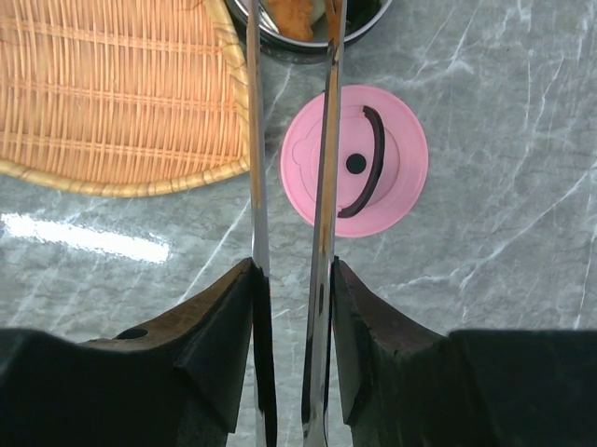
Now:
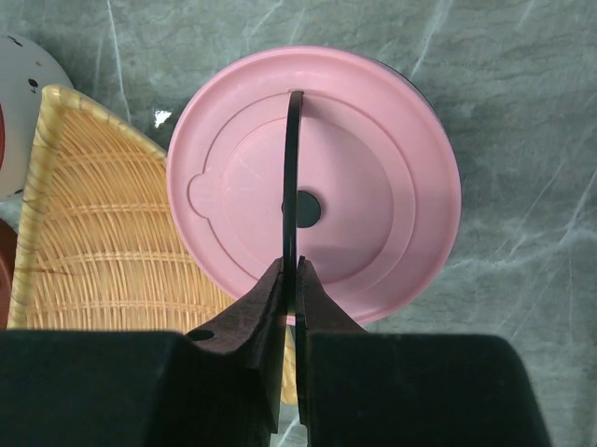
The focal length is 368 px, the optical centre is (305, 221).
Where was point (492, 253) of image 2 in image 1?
[402, 74]
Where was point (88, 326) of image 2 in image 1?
[13, 108]
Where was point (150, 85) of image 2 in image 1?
out of view
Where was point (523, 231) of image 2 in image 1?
[422, 59]
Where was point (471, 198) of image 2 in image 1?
[391, 28]
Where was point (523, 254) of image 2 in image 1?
[421, 77]
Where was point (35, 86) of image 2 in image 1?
out of view
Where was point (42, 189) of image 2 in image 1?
out of view
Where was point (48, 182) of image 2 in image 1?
out of view
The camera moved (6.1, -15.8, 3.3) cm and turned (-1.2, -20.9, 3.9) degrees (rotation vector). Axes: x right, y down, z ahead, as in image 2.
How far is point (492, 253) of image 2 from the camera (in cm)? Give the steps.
Match in image 1: (402, 74)
Lens distortion: small
Corrected for the turn = (402, 74) rotated by (1.2, 20.9, -3.9) degrees = (557, 24)
Shift in y = 24 - 253 = -229 px
Pixels from centre = 24 - 221 = -197 px
Depth = (focal length * move down - pixels from centre * move ahead) / shift = (368 * (-15.8) - (-197) * 3.3) / (-229) = (-5814.4 - (-650.1)) / (-229) = -5164.3 / (-229) = 22.6 cm
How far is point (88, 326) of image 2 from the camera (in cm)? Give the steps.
Match in image 1: (13, 108)
Lens distortion: small
Corrected for the turn = (13, 108) rotated by (1.2, 20.9, -3.9) degrees = (182, 133)
Shift in y = 133 - 326 = -193 px
Pixels from centre = 133 - 221 = -88 px
Depth = (focal length * move down - pixels from centre * move ahead) / shift = (368 * (-15.8) - (-88) * 3.3) / (-193) = (-5814.4 - (-290.4)) / (-193) = -5524 / (-193) = 28.6 cm
